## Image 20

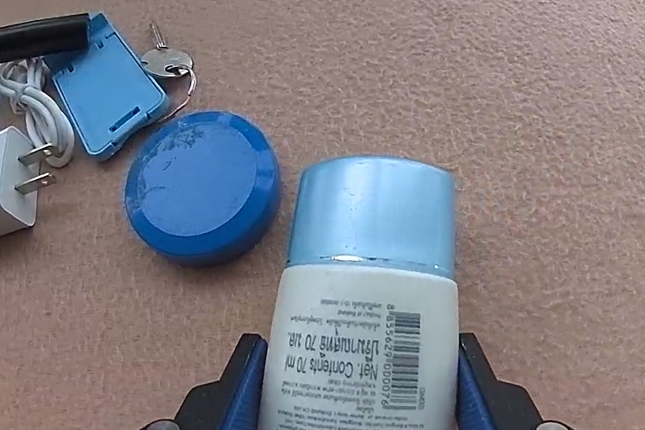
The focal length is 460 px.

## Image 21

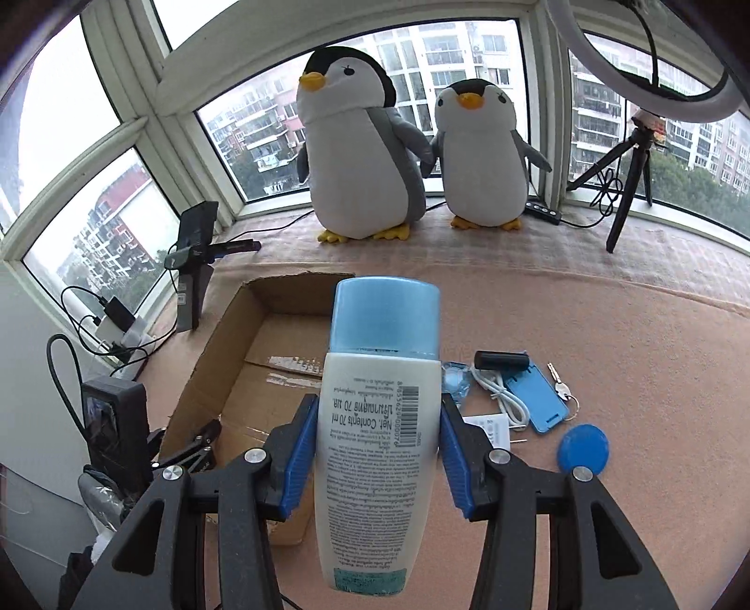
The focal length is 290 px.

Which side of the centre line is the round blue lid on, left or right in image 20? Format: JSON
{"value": "left"}
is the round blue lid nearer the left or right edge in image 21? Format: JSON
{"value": "right"}
